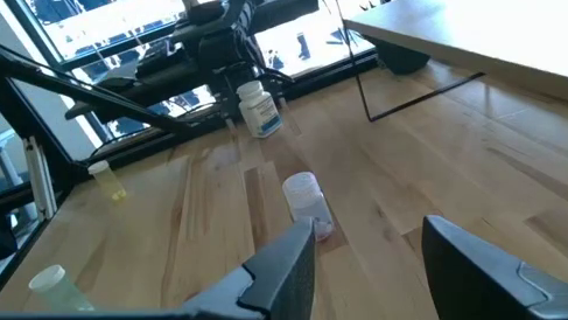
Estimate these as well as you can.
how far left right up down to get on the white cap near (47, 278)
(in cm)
26.8cm left, 15.3cm down
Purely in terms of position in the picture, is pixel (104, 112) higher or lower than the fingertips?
higher
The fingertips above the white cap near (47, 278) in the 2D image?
yes
